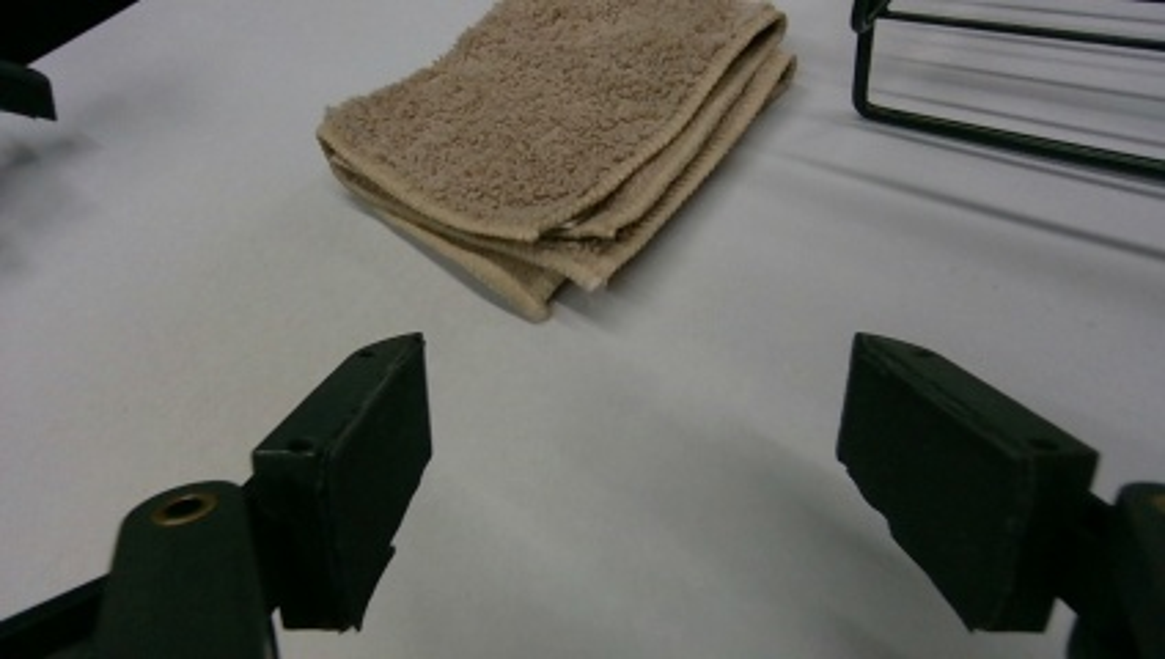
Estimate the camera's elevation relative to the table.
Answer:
around 13.0 cm
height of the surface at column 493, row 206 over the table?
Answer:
around 1.7 cm
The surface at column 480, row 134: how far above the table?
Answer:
around 1.8 cm
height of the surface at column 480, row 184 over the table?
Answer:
around 1.8 cm
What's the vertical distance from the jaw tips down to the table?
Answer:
around 3.4 cm
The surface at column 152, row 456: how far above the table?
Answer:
around 0.0 cm
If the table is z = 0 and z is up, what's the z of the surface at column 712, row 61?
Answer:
around 1.9 cm
